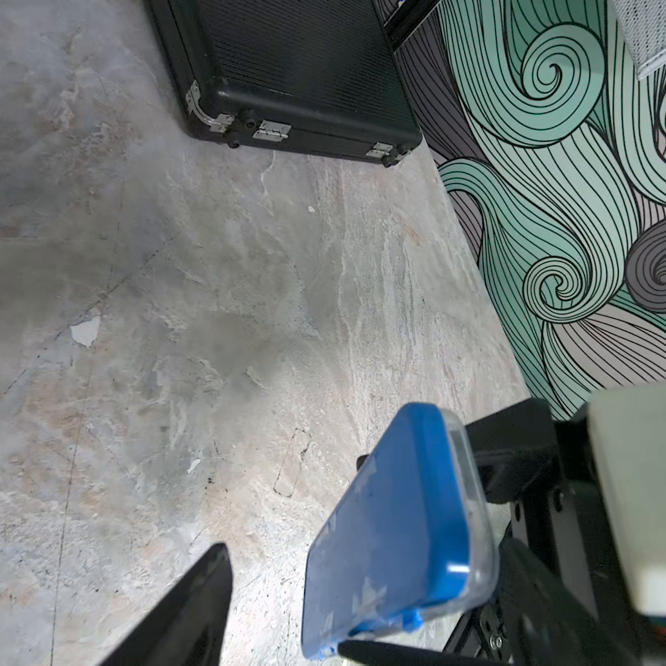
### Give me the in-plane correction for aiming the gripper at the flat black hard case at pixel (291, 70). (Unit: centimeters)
7.2 cm to the left and 14.3 cm up should do it.

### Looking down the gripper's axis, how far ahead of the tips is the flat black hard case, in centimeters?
36.8 cm more.

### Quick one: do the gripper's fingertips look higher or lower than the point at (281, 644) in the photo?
The gripper's fingertips are higher in the photo.

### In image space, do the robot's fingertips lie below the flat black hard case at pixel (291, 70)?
Yes.

